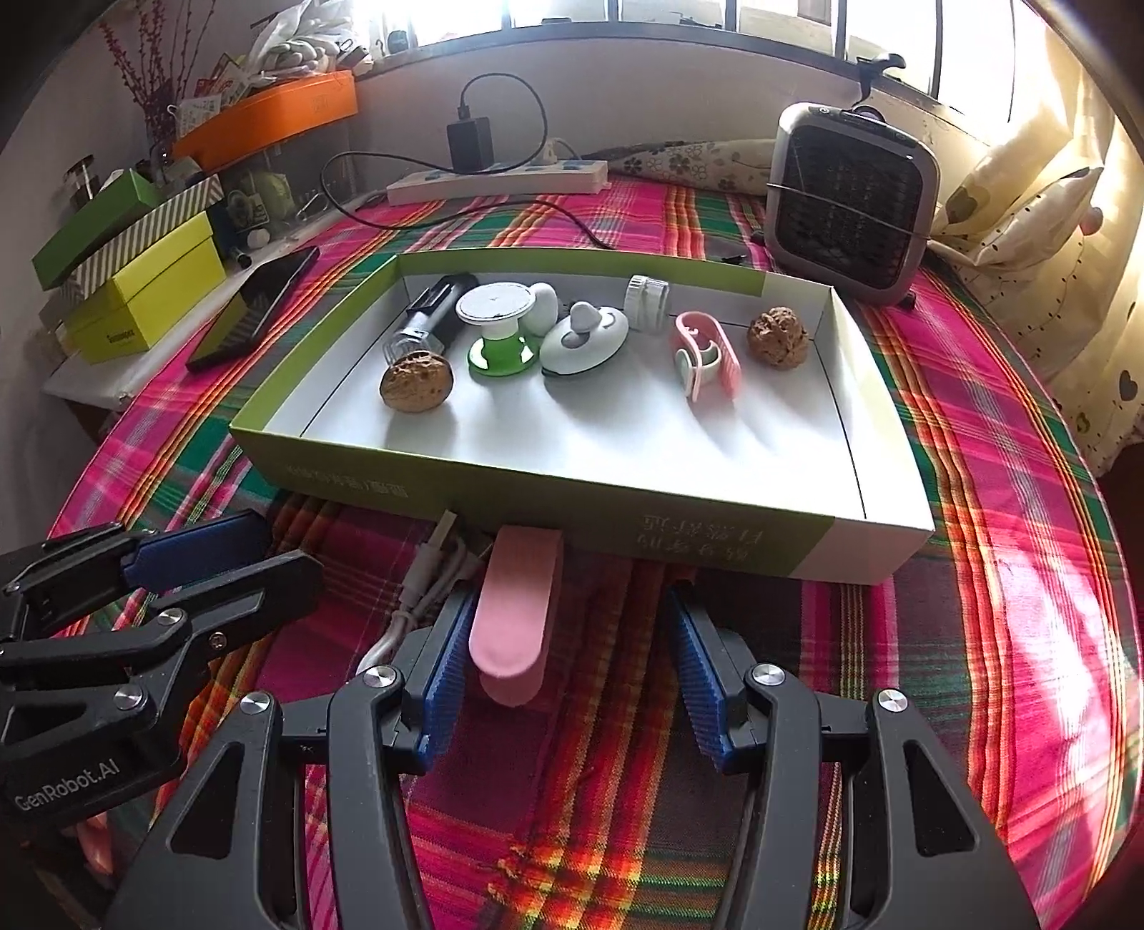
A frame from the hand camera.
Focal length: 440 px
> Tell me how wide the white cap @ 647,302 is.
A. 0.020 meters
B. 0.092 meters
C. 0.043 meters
A.
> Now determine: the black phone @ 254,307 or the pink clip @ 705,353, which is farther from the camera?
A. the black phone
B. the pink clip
A.
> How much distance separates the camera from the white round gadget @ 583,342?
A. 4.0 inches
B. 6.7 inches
B.
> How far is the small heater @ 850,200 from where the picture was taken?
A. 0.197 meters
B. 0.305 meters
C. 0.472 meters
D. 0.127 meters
A.
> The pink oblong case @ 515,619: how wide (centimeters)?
1.9 centimeters
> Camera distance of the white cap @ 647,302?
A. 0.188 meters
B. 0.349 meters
A.
